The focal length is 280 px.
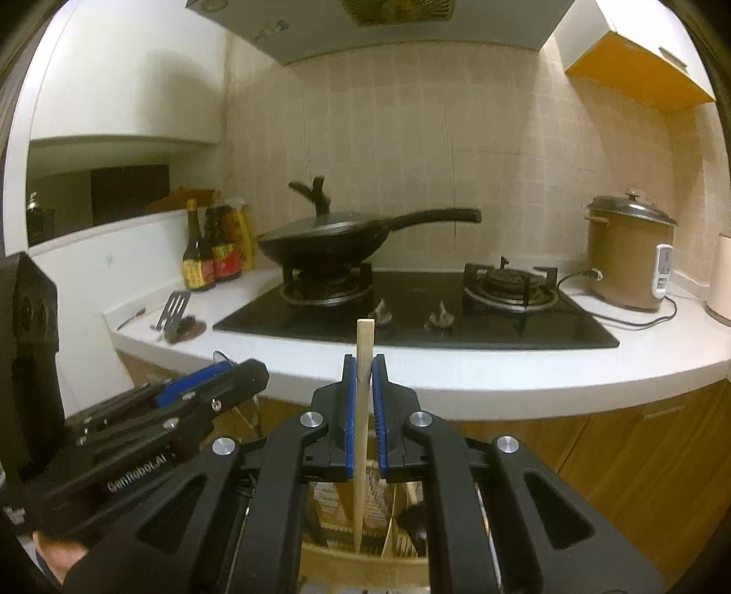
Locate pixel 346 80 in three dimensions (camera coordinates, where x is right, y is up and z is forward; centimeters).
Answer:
(-5.8, 69.9, 70.8)

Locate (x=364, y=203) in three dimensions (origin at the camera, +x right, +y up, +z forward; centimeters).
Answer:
(0.1, 29.1, 83.7)

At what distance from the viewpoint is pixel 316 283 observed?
606 mm

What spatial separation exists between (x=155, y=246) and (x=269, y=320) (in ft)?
1.581

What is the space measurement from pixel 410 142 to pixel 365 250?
0.434 m

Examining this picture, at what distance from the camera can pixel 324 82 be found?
2.368 feet

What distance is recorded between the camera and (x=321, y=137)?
31.24 inches

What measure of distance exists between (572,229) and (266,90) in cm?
113.9

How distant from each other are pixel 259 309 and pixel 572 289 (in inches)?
29.24

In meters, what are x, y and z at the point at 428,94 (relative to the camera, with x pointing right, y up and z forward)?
(0.194, 0.615, 0.673)

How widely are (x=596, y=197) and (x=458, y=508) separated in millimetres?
784

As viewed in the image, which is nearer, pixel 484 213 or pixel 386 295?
pixel 386 295

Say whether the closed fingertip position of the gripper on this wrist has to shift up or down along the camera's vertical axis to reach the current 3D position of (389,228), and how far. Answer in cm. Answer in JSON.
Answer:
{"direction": "up", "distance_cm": 16.7}

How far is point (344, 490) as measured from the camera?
0.647 ft

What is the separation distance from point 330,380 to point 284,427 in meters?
0.267

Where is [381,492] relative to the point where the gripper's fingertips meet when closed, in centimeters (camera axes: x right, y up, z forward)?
(1.3, -11.6, 5.3)

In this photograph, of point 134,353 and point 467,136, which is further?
point 467,136

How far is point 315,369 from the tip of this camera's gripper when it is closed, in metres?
0.240

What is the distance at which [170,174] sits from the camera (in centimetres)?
93.6

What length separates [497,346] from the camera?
1.200 ft

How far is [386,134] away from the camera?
749mm

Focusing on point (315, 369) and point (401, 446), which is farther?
point (315, 369)

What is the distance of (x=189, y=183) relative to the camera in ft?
3.050

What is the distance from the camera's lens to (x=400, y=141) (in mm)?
748

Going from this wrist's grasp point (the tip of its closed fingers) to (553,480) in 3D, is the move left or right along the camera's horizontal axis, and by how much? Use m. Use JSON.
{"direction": "right", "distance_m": 0.046}

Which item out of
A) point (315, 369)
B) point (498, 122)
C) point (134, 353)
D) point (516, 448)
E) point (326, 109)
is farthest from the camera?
point (326, 109)

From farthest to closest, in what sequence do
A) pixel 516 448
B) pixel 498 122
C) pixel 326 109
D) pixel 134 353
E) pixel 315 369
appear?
pixel 326 109 > pixel 498 122 > pixel 134 353 > pixel 315 369 > pixel 516 448
